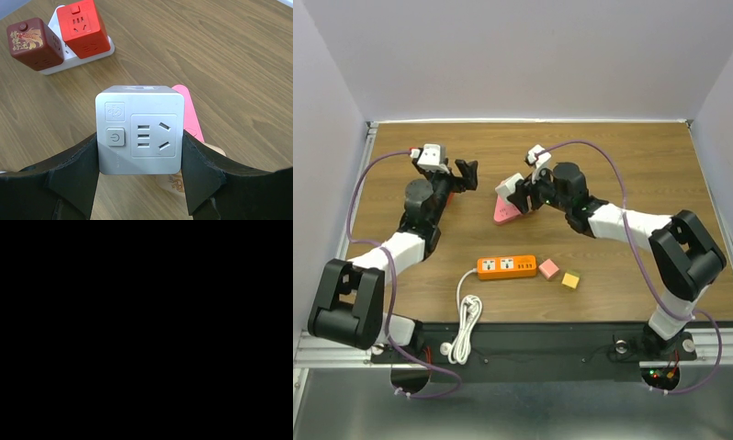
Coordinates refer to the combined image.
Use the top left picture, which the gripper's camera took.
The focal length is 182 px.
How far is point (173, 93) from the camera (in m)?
0.118
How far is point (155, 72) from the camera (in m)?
0.321
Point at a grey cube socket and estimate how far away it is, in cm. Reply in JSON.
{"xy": [139, 130], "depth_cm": 12.0}
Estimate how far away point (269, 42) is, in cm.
31.7
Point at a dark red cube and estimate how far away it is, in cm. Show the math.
Pixel: (34, 43)
Opposite edges: (10, 52), (58, 38)
Size in pixels = sqrt((58 - 10)**2 + (52 - 38)**2) = 50 px
Real size ~ 7.7 cm
Distance from the camera = focal length * real size / size in pixels = 182 * 7.7 / 50 = 28.0 cm
